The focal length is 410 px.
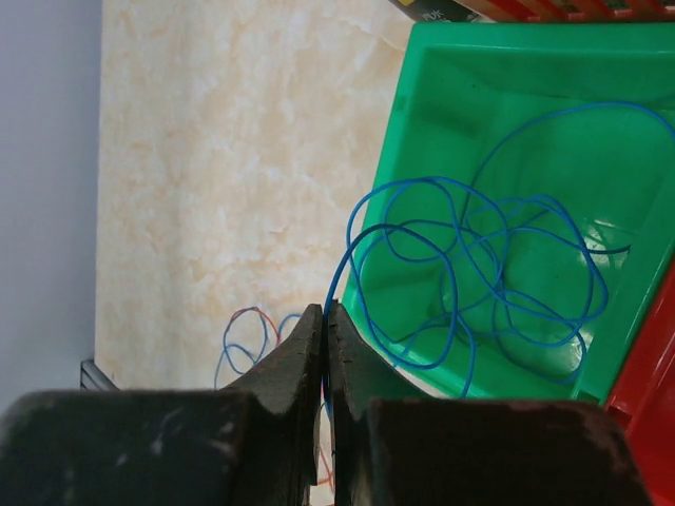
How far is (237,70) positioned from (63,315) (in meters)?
0.573

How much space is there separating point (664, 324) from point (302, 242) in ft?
0.856

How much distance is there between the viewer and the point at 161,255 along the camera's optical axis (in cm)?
52.5

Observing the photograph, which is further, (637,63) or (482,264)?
(482,264)

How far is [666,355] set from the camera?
13.0 centimetres

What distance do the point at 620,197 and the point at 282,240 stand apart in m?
0.253

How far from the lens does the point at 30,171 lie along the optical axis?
639mm

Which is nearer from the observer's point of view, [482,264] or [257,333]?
[482,264]

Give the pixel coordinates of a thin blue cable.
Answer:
(496, 264)

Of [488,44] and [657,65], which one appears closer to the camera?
[657,65]

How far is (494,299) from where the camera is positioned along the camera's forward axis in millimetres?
241

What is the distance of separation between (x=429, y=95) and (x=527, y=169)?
7.3 cm

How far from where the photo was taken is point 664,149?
0.604 feet

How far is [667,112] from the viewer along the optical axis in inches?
7.17

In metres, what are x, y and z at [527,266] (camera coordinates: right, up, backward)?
(0.105, -0.005, -0.227)

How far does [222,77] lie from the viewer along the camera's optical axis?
41.9 centimetres

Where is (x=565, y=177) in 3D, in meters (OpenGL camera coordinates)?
(0.118, 0.041, -0.212)

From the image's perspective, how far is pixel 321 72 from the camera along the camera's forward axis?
32.7 centimetres
